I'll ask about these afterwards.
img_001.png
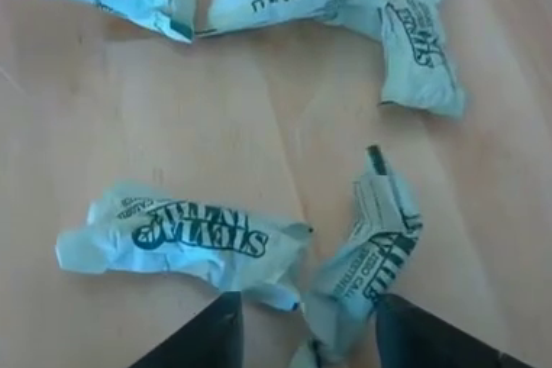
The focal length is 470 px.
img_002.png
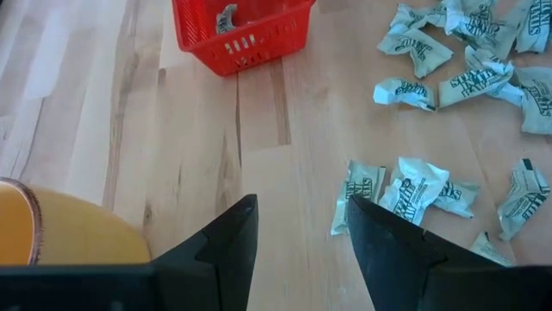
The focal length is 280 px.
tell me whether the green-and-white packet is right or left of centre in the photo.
right
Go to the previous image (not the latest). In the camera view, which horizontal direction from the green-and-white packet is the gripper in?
right
